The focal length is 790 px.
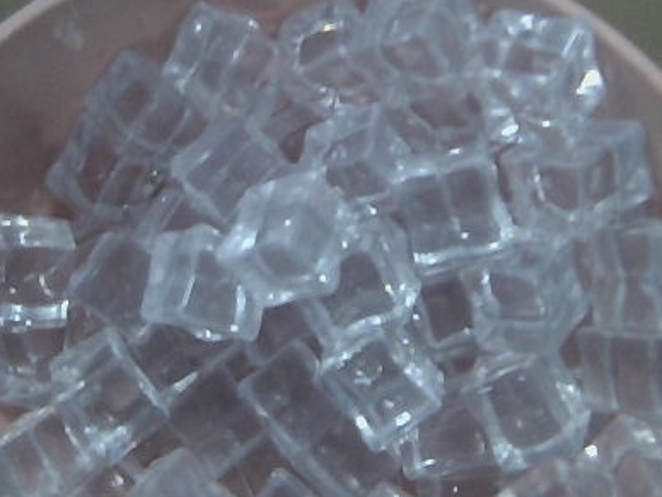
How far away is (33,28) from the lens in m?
0.161

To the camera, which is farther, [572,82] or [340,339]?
[340,339]

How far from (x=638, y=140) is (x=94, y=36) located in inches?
4.91

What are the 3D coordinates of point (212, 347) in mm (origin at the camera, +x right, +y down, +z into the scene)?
(-31, 26, 206)

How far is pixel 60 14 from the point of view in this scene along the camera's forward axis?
0.163 m

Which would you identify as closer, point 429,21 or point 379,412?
point 429,21

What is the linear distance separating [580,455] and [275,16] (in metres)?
0.128

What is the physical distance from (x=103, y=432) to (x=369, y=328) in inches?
2.88

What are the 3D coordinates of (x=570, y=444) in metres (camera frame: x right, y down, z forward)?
(0.056, 0.046, 0.198)

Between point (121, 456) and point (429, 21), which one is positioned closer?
point (429, 21)

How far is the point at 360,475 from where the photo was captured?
0.208 meters

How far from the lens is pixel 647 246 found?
0.588 feet

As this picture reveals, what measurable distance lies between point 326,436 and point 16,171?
0.104 meters

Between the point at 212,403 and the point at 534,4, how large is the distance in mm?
125

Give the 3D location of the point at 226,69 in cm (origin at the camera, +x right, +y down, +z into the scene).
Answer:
(-2.6, -4.4, 18.9)

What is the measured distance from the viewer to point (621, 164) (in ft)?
0.596

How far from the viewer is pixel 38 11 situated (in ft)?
0.523

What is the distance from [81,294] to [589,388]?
0.126 m

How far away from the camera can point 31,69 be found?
17.0 centimetres

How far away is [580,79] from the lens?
17.4 cm

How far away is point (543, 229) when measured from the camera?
0.617ft
